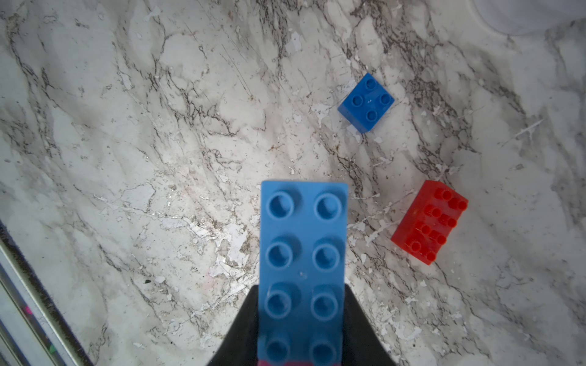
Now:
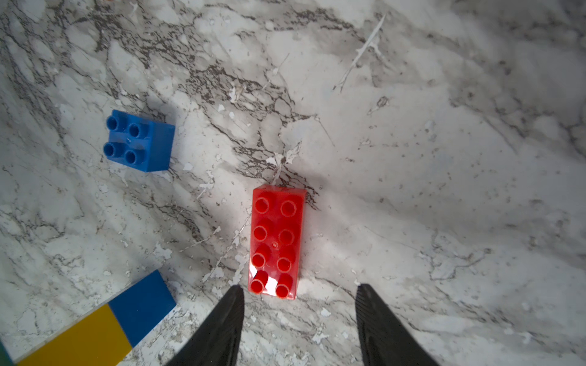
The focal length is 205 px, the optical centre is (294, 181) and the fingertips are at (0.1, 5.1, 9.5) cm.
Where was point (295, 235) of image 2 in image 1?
[453, 224]
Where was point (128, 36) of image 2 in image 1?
[382, 21]
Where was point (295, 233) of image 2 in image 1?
[455, 224]
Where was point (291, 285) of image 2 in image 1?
[433, 255]
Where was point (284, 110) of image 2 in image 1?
[463, 139]
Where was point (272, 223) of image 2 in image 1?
[445, 209]
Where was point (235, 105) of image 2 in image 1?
[434, 117]
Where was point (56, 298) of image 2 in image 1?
[190, 187]
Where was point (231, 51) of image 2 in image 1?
[450, 81]
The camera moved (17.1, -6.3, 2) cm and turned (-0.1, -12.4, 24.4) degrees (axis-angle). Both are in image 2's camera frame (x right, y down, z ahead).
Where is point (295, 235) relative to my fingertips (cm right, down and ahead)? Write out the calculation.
Match in image 1: (453, 224)
Lens distortion: small
With the camera's turn undone = (453, 224) rotated by (0.1, 12.4, -24.4) degrees = (544, 137)
Parallax in x = 544 - 295 = 249 px
Pixels from centre = 544 - 294 = 250 px
Depth = (focal length * move right - pixels from centre * move ahead) / parallax = (205 * 17.1 - 250 * 2) / 249 = (3505.5 - 500) / 249 = 3005.5 / 249 = 12.1 cm
Right of the camera ≈ 0.0 cm
Down from the camera ≈ 3.0 cm
From the fingertips = (right, down, depth) - fingertips = (0.0, 3.0, 12.1) - (0.1, 5.1, 9.5) = (-0.1, -2.1, 2.6) cm
Would closing now pinch that exact spot? no
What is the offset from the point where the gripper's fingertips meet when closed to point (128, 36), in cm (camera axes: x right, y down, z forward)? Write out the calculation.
Match in image 1: (382, 21)
Lens distortion: small
With the camera's turn undone = (382, 21) rotated by (0.1, 12.4, -24.4) degrees = (354, -27)
Parallax in x = 354 - 128 = 226 px
Pixels from centre = 354 - 294 = 60 px
Depth = (focal length * move right - pixels from centre * move ahead) / parallax = (205 * 17.1 - 60 * 2) / 226 = (3505.5 - 120) / 226 = 3385.5 / 226 = 15.0 cm
Right of the camera ≈ -12.2 cm
Down from the camera ≈ -10.0 cm
From the fingertips = (right, down, depth) - fingertips = (-12.2, -10.0, 15.0) - (0.1, 5.1, 9.5) = (-12.3, -15.1, 5.5) cm
Would closing now pinch that exact spot? no
